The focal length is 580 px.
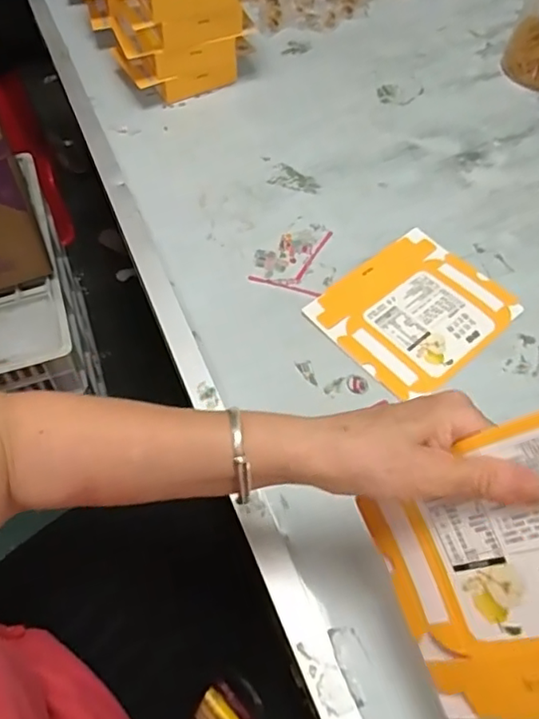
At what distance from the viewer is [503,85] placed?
0.772 meters

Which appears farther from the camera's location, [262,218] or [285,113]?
[285,113]

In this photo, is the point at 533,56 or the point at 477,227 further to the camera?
the point at 533,56

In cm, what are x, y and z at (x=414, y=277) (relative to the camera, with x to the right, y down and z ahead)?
(13.9, -8.7, 59.3)

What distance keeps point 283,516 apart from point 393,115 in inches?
20.97

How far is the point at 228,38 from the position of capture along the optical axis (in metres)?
0.681

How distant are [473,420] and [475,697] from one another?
0.150 meters

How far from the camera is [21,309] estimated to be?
82.4 cm

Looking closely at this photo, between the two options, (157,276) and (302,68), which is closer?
(157,276)

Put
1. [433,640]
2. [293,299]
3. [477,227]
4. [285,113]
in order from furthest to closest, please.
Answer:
1. [285,113]
2. [477,227]
3. [293,299]
4. [433,640]

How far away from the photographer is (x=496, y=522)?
322 millimetres

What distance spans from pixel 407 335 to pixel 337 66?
439 millimetres

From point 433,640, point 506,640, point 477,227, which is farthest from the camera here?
point 477,227

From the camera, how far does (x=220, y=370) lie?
1.772ft

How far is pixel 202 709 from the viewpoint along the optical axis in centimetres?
53.6

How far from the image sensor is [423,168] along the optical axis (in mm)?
686

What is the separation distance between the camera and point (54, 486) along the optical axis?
33.9 centimetres

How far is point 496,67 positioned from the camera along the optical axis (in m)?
0.794

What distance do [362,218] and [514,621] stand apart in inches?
16.89

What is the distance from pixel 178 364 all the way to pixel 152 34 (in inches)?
15.81

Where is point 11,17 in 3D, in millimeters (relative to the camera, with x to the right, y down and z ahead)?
(-469, -620, 957)

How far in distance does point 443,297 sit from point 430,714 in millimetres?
346

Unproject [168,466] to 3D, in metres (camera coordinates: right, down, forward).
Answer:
(-0.061, 0.058, 0.334)
